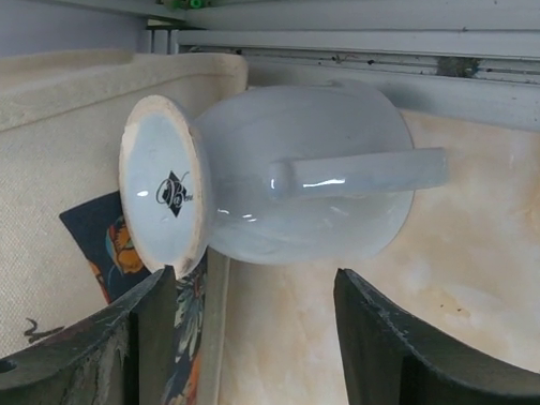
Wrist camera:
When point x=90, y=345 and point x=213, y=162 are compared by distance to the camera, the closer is point x=90, y=345.
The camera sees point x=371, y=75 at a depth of 9.0 inches.
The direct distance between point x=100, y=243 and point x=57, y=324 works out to 1.4 inches.
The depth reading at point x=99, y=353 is 3.1 inches.
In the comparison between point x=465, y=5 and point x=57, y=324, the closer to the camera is point x=57, y=324.
